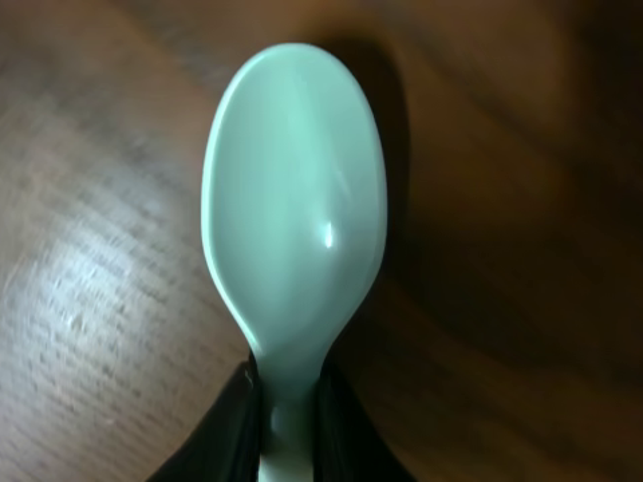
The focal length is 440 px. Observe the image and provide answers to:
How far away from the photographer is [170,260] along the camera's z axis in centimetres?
8.8

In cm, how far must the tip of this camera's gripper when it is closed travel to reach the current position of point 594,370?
6.7

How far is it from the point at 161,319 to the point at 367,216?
5.0 centimetres

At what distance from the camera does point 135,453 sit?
0.105 metres

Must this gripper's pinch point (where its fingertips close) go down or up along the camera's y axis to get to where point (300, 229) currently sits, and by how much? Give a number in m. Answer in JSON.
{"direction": "up", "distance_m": 0.037}

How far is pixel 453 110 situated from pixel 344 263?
3.4cm

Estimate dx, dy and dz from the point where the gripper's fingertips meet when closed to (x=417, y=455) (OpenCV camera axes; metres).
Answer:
(0.031, 0.017, 0.011)

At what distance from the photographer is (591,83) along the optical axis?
7.9 cm

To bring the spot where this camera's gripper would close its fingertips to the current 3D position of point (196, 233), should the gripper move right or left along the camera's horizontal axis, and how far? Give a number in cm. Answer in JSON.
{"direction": "left", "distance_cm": 1.7}

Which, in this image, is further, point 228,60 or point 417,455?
point 417,455

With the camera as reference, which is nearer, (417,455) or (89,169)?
(89,169)

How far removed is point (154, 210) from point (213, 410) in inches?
1.59

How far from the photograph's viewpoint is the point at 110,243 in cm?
8.7

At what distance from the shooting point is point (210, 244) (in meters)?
0.083

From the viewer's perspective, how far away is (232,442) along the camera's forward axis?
6.0cm

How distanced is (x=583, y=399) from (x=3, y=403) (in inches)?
5.35

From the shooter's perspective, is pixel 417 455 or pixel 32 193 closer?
pixel 32 193

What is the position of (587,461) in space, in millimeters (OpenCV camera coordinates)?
(62, 51, 106)

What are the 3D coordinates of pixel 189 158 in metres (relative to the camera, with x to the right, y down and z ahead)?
(-0.025, -0.016, 0.082)

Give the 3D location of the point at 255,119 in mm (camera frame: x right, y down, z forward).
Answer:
(-12, -22, 77)

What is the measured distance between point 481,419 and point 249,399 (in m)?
0.058

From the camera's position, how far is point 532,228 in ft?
0.287

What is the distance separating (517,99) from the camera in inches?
3.14

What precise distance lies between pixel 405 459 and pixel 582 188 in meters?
0.072

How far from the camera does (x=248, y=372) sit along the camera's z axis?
8.5 cm
